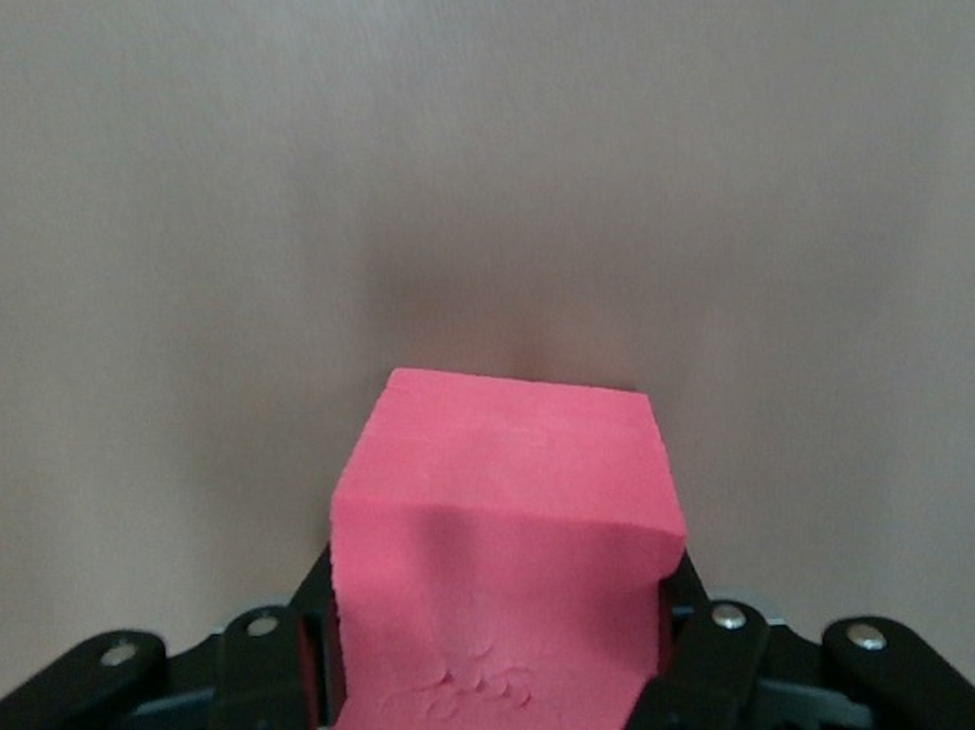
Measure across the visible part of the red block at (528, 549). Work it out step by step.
Real size ≈ 5.7 cm
Edges: (332, 549), (682, 549)
Apparent size = 682 - 332 = 350 px
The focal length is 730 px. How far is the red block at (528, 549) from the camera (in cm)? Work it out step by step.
Distance from the camera = focal length × real size / apparent size = 730 × 5.7 / 350 = 11.9 cm
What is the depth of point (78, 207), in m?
0.161
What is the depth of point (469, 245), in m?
0.168
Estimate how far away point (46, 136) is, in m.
0.157
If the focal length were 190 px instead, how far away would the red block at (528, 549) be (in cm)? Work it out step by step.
Distance from the camera = focal length × real size / apparent size = 190 × 5.7 / 350 = 3.1 cm
